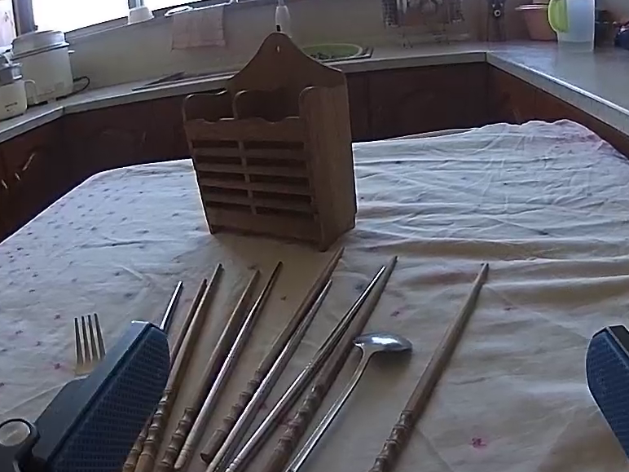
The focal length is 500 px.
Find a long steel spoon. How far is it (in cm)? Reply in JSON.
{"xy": [324, 430], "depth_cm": 22.9}
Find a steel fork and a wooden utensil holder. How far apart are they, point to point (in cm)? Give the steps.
Steel fork: pixel (88, 340), depth ≈ 30.8 cm
Wooden utensil holder: pixel (275, 152), depth ≈ 41.6 cm
Difference across the image ≈ 18.6 cm
Depth difference = 41.6 - 30.8 = 10.8 cm
Straight-line distance = sqrt(difference across the image^2 + depth difference^2) = sqrt(18.6^2 + 10.8^2) = 21.5 cm
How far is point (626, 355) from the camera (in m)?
0.087
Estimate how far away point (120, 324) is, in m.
0.328
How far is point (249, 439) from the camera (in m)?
0.225
